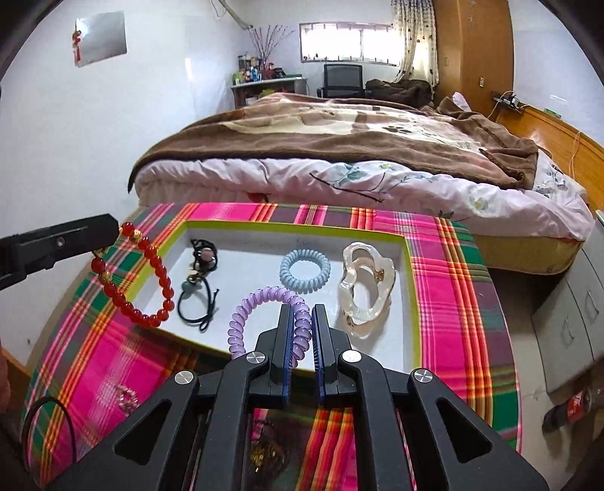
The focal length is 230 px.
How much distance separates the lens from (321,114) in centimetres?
94.8

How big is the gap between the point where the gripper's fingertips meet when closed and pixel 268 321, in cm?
8.9

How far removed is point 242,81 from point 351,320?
9.062 feet

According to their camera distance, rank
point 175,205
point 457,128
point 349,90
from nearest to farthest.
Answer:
point 175,205, point 457,128, point 349,90

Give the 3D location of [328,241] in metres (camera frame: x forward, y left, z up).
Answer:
(0.258, -0.031, 0.014)

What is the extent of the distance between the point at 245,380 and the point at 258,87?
279.4 centimetres

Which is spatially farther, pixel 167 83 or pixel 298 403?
pixel 167 83

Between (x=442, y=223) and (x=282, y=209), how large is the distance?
24.7cm

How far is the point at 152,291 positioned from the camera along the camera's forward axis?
23.4 cm

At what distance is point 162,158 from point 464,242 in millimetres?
864

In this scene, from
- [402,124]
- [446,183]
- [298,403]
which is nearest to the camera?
[298,403]

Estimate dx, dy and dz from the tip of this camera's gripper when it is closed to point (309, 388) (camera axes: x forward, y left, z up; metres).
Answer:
(0.033, -0.006, -0.071)

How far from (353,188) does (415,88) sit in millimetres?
2137

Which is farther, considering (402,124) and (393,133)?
(402,124)

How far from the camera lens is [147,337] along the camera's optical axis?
0.641 ft

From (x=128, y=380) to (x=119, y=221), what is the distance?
57.47 inches

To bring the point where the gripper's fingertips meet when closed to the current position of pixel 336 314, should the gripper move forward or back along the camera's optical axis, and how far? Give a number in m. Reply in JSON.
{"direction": "forward", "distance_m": 0.080}

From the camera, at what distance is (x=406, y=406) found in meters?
0.062

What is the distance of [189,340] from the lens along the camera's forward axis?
0.531 ft

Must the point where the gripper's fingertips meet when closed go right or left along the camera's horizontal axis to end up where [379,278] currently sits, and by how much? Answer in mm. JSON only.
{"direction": "right", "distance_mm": 70}

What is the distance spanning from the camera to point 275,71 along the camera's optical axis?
2.040 metres

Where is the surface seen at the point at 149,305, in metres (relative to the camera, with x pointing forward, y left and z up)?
(0.223, 0.175, -0.060)

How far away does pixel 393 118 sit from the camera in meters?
1.086

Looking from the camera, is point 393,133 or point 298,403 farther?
point 393,133

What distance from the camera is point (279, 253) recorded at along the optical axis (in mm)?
271

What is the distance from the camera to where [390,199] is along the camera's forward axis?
528 mm

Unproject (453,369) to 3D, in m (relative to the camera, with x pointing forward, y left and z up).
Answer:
(0.155, -0.136, -0.103)
